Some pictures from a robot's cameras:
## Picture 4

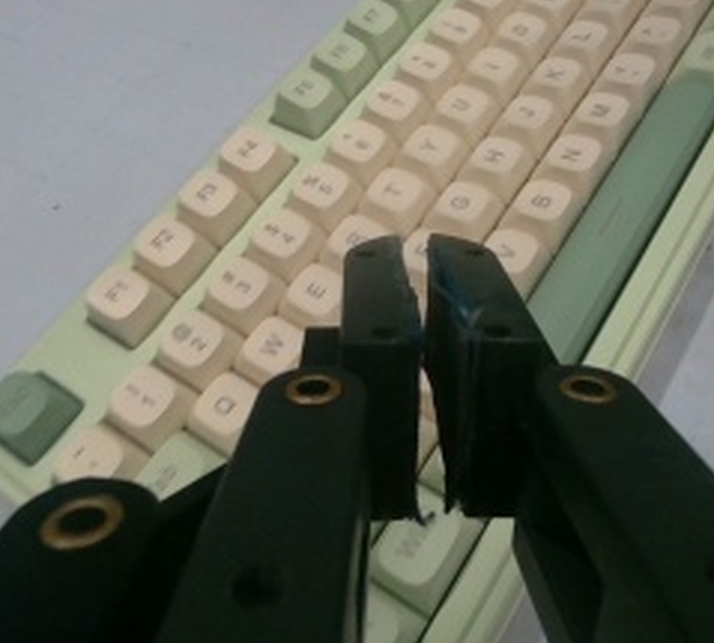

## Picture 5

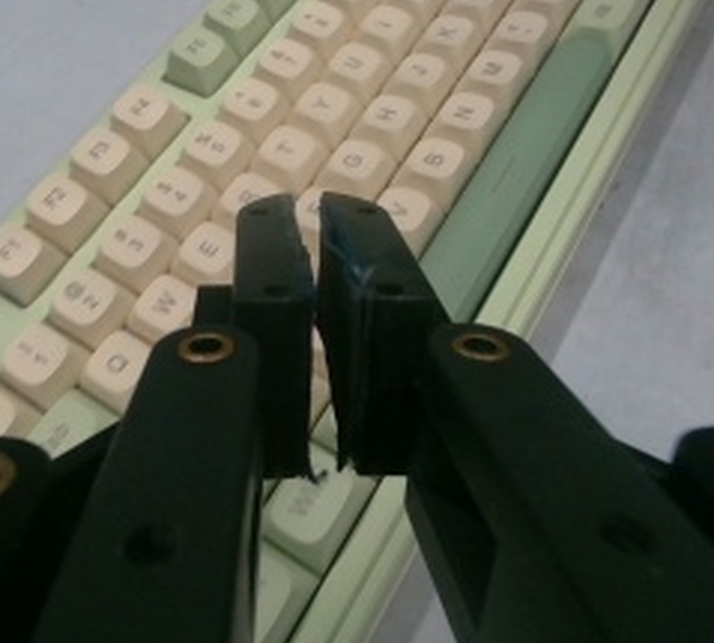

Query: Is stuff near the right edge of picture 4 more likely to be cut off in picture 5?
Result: no
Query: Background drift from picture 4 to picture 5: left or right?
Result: left
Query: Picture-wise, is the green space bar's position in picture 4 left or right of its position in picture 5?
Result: right
